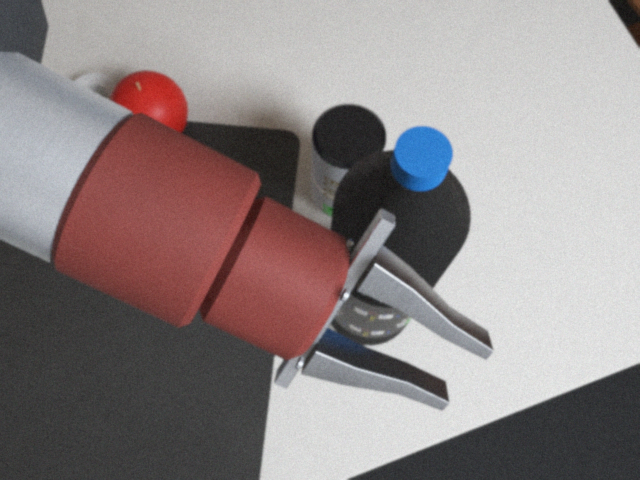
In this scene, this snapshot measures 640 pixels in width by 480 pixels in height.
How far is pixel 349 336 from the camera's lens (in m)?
0.57

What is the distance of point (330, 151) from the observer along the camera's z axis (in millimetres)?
520

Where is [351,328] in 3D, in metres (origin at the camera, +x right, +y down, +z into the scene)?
(0.028, 0.078, 0.534)

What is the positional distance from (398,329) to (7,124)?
16.09 inches

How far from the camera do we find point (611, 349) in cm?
58.8

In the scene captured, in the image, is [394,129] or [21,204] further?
[394,129]

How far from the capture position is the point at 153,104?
593mm

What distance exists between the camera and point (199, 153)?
205mm

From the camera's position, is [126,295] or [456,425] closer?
[126,295]

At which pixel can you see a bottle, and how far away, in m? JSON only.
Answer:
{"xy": [418, 222], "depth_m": 0.338}

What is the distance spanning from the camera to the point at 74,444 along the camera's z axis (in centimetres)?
54.9

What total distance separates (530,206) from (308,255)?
0.49 metres

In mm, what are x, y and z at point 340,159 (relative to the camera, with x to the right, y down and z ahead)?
(18, -69, 518)

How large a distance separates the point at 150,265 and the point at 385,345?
422 mm

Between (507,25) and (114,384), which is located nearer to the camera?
(114,384)

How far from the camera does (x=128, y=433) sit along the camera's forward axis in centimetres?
55.3

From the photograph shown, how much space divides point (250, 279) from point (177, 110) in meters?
0.45

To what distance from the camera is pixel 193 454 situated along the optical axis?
0.55 meters
